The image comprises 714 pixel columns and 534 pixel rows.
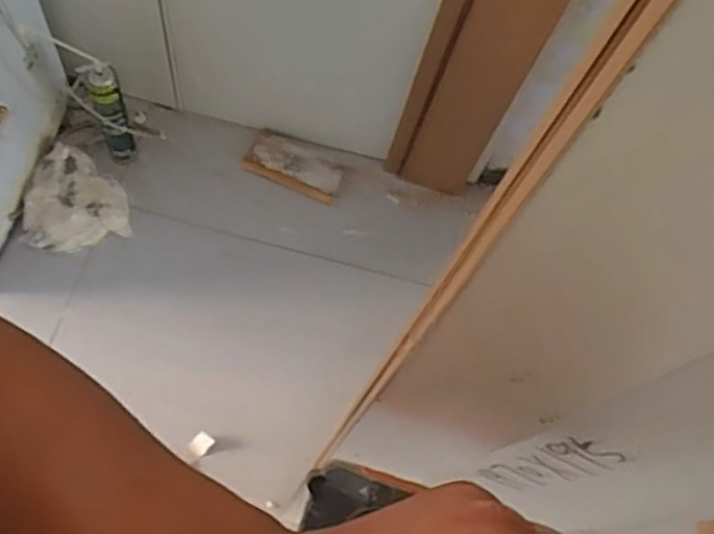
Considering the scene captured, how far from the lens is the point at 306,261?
5.348ft

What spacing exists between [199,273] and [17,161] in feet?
1.516

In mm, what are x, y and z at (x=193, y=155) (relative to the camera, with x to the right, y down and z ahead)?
(-407, -277, 1721)

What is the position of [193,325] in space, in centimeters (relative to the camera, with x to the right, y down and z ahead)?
(-35.5, 12.4, 151.6)

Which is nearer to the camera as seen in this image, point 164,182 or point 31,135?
point 31,135

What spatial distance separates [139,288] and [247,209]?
1.042 feet

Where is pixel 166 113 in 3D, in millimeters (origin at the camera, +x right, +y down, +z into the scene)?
(-494, -397, 1788)

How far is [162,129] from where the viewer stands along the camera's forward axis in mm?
1743

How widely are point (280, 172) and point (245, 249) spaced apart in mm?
215

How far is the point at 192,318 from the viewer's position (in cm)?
152.5

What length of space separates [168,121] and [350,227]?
0.564 m

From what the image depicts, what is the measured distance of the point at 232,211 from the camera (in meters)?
1.697

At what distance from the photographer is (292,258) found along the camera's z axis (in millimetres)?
1642

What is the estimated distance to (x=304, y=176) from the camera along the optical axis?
5.672ft

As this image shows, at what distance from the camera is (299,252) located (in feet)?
5.424

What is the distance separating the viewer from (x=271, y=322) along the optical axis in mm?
1517

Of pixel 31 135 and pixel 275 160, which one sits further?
pixel 275 160

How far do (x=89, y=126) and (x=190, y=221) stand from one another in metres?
0.360

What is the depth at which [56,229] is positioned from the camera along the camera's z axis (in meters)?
1.571

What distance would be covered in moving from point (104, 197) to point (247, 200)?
333 millimetres
